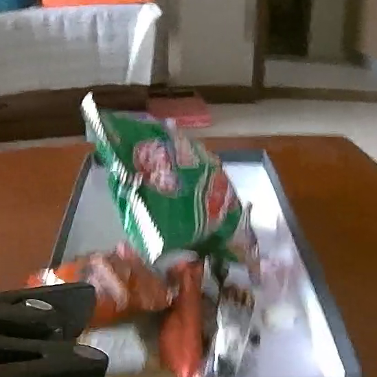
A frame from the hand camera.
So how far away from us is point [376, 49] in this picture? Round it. 321 cm
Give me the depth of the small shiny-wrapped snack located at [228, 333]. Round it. 26 cm
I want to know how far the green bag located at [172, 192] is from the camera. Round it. 29 cm
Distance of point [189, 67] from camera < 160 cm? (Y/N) N
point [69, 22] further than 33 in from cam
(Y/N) Y
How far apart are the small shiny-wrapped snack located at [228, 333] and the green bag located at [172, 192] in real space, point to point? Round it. 8 cm
